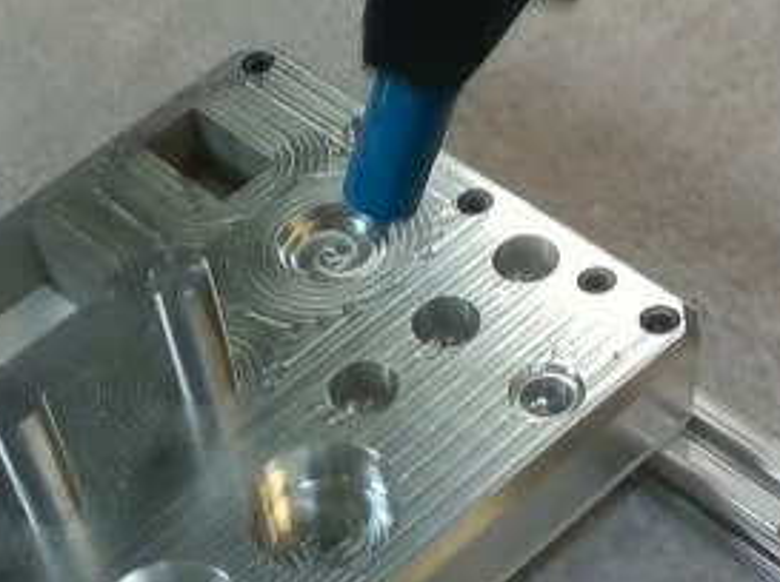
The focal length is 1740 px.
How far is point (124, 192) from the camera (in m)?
0.500
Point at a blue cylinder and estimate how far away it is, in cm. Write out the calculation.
Position in the image: (407, 118)
Edge pixels: (359, 140), (433, 162)
Apparent size = √((433 − 359)² + (162 − 140)²) = 77 px
Actual size ≈ 1.5 cm
Distance = focal length × actual size ÷ apparent size = 1740 × 1.5 ÷ 77 = 33.9 cm
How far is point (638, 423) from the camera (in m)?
0.450
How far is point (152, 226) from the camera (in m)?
0.491
